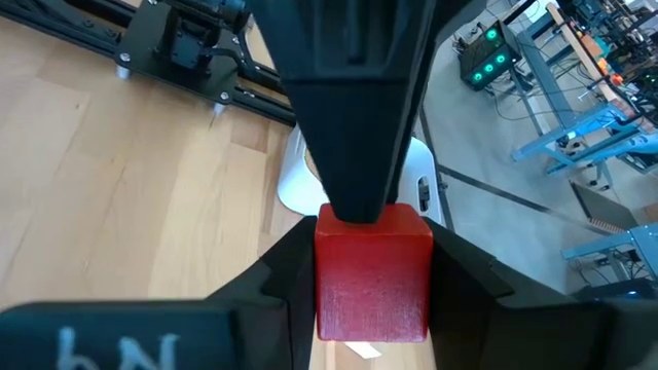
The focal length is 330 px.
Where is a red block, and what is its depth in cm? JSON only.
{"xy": [373, 257], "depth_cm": 8.7}
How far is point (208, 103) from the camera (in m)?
0.409
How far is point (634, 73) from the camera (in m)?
2.829
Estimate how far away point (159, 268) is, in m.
0.293
